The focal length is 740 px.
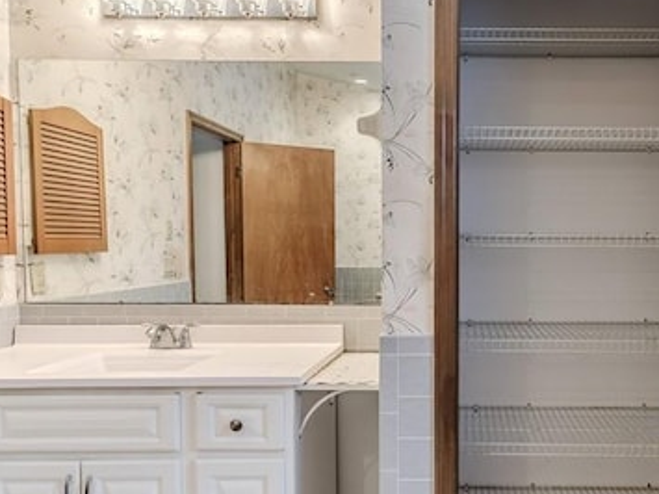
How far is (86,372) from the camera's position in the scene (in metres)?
2.27

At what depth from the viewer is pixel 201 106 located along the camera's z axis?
8.67 ft

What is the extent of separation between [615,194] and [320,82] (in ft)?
3.64

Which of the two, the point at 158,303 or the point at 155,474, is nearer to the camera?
the point at 155,474

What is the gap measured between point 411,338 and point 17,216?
1594 millimetres

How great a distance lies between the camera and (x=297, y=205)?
2597mm

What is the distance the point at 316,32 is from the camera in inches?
103

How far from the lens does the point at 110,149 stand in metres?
2.69

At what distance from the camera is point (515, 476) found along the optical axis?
2.64 metres

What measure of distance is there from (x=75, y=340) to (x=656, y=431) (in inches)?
83.5

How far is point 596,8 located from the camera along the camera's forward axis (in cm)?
260

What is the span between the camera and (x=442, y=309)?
1842 millimetres

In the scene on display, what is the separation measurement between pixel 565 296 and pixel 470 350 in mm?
394

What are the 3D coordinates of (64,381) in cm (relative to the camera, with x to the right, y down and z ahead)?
(-70, 36, 200)

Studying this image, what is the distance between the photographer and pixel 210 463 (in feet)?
6.50

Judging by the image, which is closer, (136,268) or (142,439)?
(142,439)

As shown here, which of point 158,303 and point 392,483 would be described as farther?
point 158,303

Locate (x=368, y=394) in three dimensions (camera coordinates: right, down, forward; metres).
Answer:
(0.14, 0.53, 2.62)

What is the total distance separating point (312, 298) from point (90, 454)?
91 cm

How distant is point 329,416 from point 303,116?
103 cm

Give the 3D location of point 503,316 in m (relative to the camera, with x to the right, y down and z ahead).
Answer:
(0.63, 0.25, 2.63)
